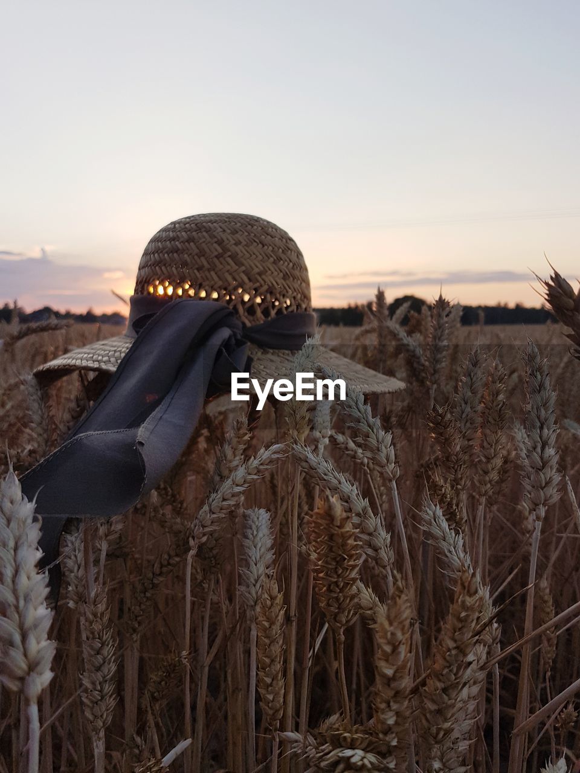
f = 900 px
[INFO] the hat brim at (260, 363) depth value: 37 in.
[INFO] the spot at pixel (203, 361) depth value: 33 in.
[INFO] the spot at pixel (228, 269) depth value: 37 in.
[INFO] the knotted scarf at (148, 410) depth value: 32 in.
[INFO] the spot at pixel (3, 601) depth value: 19 in.
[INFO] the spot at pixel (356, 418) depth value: 24 in.
